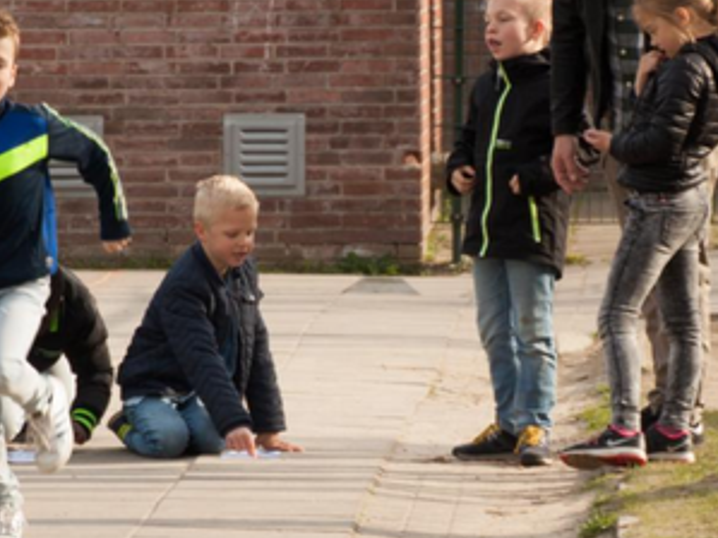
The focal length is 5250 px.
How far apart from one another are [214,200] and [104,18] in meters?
12.9

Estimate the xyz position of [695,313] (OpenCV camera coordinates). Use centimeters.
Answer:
(116, 15, 1823)

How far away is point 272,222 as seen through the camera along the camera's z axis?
30.9 m

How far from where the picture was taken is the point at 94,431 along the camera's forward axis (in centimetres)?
1964

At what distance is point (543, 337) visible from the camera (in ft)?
60.6

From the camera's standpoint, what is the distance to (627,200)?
1798 cm

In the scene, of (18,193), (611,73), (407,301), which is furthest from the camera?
(407,301)

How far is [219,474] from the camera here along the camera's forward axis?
18197 mm

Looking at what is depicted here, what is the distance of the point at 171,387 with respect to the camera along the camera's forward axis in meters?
18.7

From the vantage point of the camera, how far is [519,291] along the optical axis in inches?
731

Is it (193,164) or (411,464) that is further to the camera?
(193,164)

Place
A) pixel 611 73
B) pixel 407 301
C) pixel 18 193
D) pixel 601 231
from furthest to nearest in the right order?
1. pixel 601 231
2. pixel 407 301
3. pixel 611 73
4. pixel 18 193

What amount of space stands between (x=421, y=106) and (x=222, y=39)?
1245 mm

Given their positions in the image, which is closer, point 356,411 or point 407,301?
point 356,411

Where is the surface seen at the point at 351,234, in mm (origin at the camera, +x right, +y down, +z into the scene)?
(-43, -205, 30990)

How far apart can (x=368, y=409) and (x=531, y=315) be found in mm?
2887

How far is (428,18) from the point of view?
3173cm

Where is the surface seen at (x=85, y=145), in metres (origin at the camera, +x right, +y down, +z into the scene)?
(-0.80, -0.36, 15.31)

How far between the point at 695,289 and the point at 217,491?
1888 mm

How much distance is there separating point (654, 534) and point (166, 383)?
335cm

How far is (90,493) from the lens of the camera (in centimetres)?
1744

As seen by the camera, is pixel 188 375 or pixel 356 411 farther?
pixel 356 411

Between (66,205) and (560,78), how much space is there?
12935 mm
